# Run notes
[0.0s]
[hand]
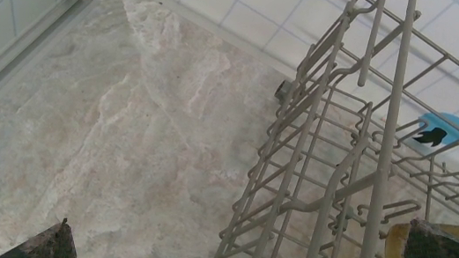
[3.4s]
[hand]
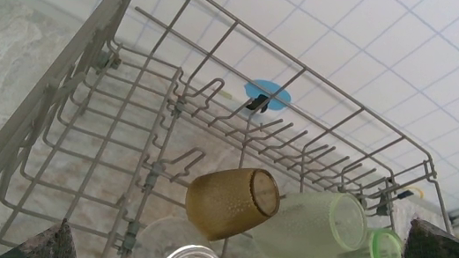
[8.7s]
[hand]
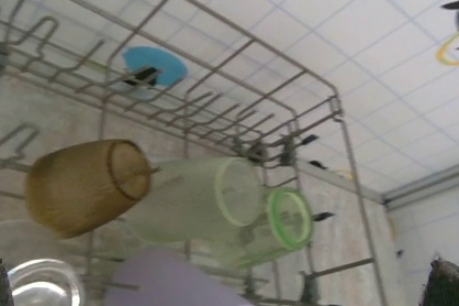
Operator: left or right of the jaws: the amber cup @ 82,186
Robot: Left.
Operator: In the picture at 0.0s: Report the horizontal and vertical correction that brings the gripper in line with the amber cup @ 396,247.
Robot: 15.4 centimetres right; 18.8 centimetres down.
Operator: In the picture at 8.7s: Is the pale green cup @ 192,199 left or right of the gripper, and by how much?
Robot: 1.9 centimetres left.
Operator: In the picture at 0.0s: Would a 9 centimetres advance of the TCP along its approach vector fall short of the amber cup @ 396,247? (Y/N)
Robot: Y.
